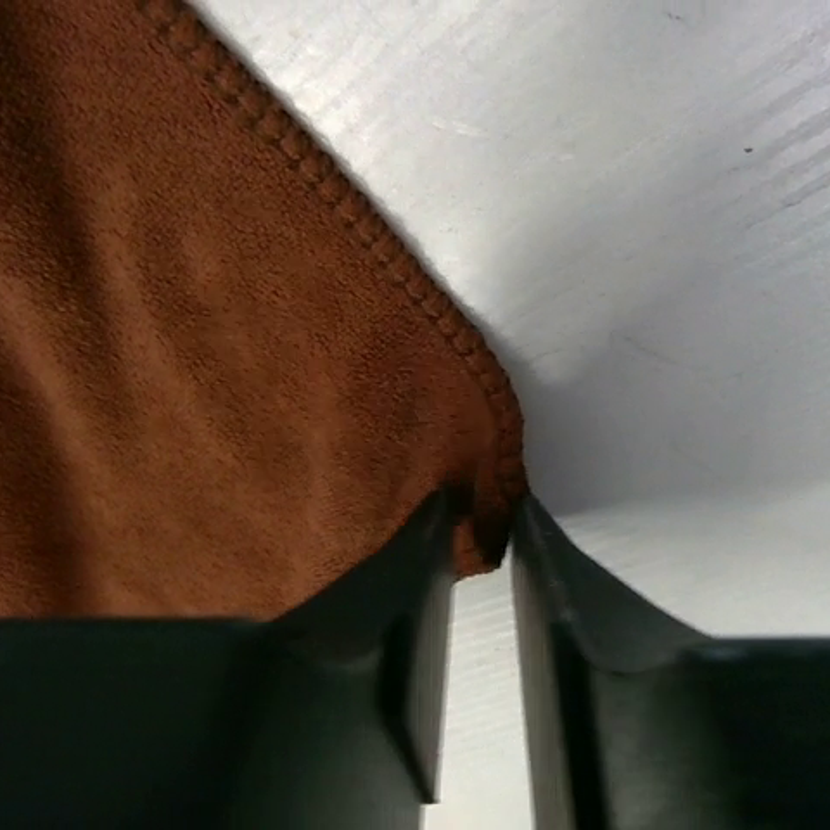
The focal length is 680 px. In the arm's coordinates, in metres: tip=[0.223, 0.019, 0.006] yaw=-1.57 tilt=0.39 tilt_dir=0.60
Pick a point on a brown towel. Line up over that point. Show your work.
Brown towel: at (199, 381)
Going straight down, the gripper lands at: (481, 507)
Error right in the image ≈ -0.056 m
Error up in the image ≈ 0.028 m
Image right, in the arm's axes = (cos(yaw), sin(yaw)) = (cos(-1.57), sin(-1.57)) = (0.001, -1.000)
Image up, in the arm's axes = (-sin(yaw), cos(yaw)) = (1.000, 0.001)
Move = error right × image right + error up × image up = -0.056 × (0.001, -1.000) + 0.028 × (1.000, 0.001) = (0.028, 0.056) m
Goal = tip + move = (0.223, 0.019) + (0.028, 0.056) = (0.251, 0.075) m
Distance to move = √(0.028² + 0.056²) = 0.063 m
Lined up before the move (within 0.02 m)? 0.063 ≥ 0.02, so no
